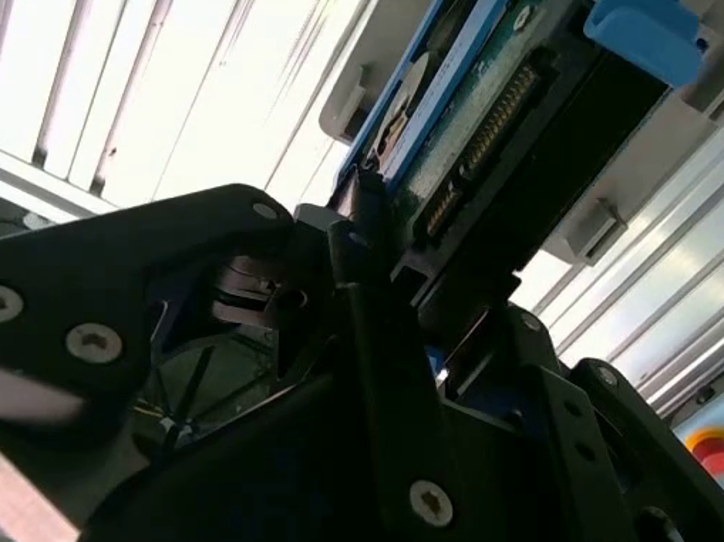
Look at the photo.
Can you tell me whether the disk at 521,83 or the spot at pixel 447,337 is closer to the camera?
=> the disk at 521,83
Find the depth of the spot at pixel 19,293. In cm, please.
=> around 7.0 cm
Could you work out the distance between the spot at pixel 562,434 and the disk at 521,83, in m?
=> around 0.061 m
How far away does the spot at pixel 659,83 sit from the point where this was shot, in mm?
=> around 92 mm
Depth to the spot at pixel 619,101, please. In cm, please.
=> around 9.5 cm
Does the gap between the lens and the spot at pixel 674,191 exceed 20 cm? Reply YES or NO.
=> YES
